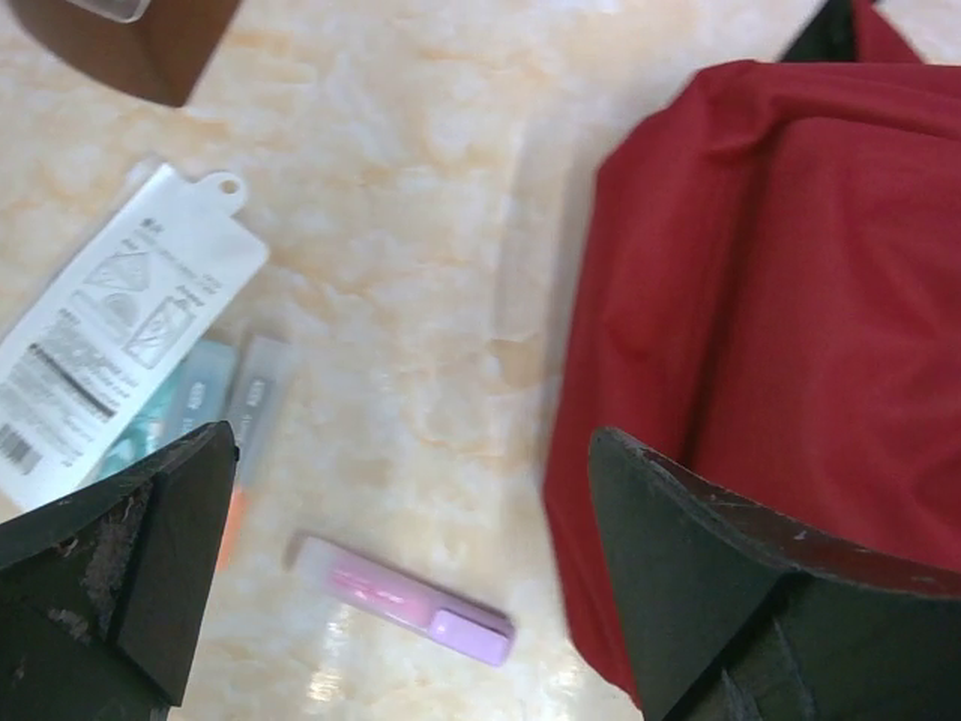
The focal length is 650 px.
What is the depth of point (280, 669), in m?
0.33
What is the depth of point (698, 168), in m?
0.28
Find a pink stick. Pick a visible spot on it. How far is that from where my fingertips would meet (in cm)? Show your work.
Where the fingertips would meet: pixel (407, 445), depth ≈ 14.9 cm
Pink stick: pixel (403, 598), depth ≈ 32.6 cm
Ahead = object depth − fingertip depth = 32.6 − 14.9 = 17.7 cm
Right of the fingertips ≈ -0.2 cm
Down from the fingertips ≈ 10.0 cm
Distance = √(ahead² + right² + down²) = √(17.7² + (-0.2)² + 10.0²) = 20.3 cm
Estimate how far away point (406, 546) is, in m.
0.34
